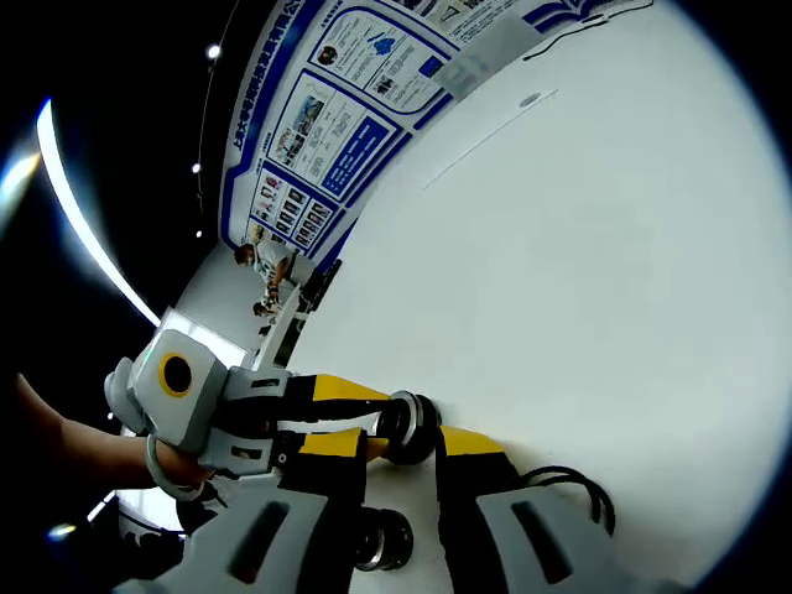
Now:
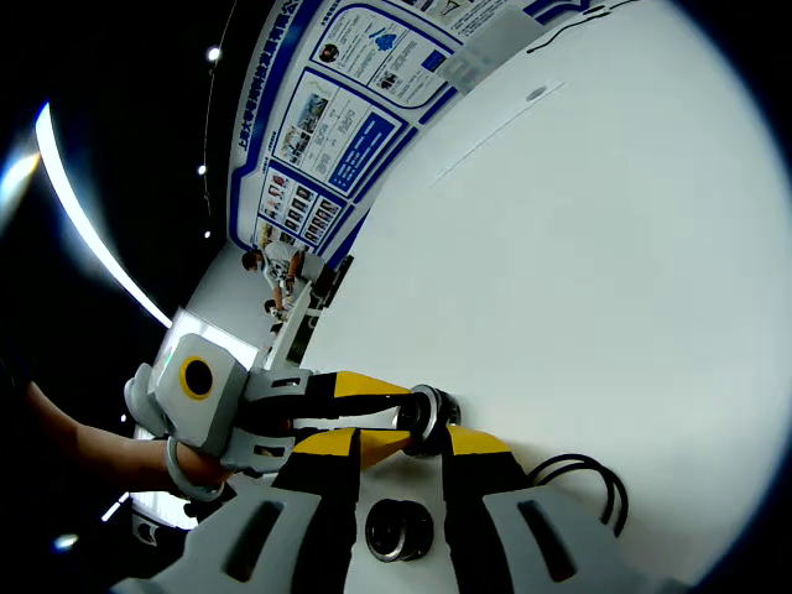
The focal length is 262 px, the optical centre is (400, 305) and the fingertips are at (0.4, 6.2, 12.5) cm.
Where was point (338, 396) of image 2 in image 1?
[317, 399]
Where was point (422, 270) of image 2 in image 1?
[406, 275]
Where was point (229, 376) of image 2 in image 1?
[208, 374]
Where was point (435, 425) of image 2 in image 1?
[415, 432]
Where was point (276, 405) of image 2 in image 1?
[254, 406]
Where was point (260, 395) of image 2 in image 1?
[239, 395]
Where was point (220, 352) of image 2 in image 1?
[201, 349]
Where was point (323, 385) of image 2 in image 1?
[302, 387]
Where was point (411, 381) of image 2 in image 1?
[391, 387]
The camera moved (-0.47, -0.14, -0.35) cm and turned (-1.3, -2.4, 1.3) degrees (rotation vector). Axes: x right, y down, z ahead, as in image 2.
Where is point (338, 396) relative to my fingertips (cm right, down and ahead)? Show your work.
In image 1: (317, 399)
Lens distortion: small
With the camera's turn undone = (317, 399) rotated by (1.3, 2.4, -1.3) degrees = (332, 393)
Shift in x = 332 - 338 = -6 px, too small to triangulate
Depth ≈ 14.8 cm
Right of the camera ≈ -3.8 cm
Down from the camera ≈ 5.5 cm
Offset = (right, down, depth) - fingertips = (-3.8, 5.5, 14.8) - (0.4, 6.2, 12.5) = (-4.2, -0.7, 2.3) cm
Between the fingers? no
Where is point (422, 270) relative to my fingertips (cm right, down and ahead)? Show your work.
In image 1: (406, 275)
Lens distortion: small
With the camera's turn undone = (406, 275) rotated by (1.3, 2.4, -1.3) degrees = (416, 269)
Shift in x = 416 - 422 = -6 px, too small to triangulate
Depth ≈ 28.0 cm
Right of the camera = (x - centre x) · depth / focal length = (422 - 400) · 28.0 / 262 = 2.4 cm
Down from the camera = (y - centre y) · depth / focal length = (270 - 305) · 28.0 / 262 = -3.7 cm
Offset = (right, down, depth) - fingertips = (2.4, -3.7, 28.0) - (0.4, 6.2, 12.5) = (2.0, -9.9, 15.5) cm
Between the fingers? no
